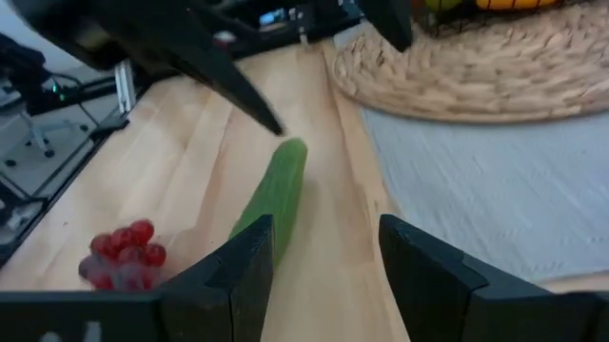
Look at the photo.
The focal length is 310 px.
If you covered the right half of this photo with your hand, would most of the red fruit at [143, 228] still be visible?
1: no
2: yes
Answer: 2: yes
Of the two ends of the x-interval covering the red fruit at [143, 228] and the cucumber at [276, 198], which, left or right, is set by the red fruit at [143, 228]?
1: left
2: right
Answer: 1: left
